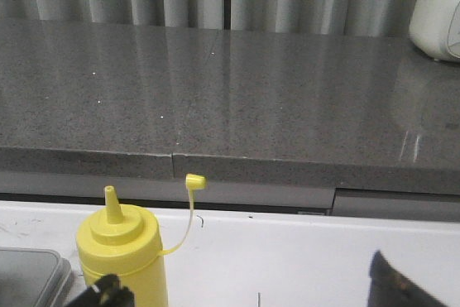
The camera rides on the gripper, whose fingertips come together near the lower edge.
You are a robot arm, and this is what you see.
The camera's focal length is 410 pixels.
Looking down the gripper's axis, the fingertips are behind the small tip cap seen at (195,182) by 15 cm.
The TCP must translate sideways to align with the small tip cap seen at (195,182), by 3 cm left.
